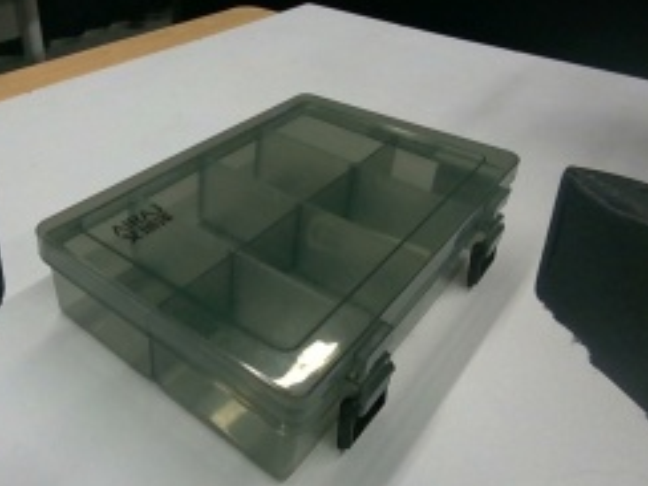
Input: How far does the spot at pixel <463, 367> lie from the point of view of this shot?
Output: Roughly 10.1 in
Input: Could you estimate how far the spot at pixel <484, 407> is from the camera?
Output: Roughly 9.4 in
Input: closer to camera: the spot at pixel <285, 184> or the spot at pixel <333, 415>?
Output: The spot at pixel <333, 415>
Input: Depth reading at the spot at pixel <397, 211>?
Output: Roughly 11.7 in
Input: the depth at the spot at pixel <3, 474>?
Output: Roughly 7.2 in
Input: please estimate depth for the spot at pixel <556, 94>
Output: Roughly 21.5 in
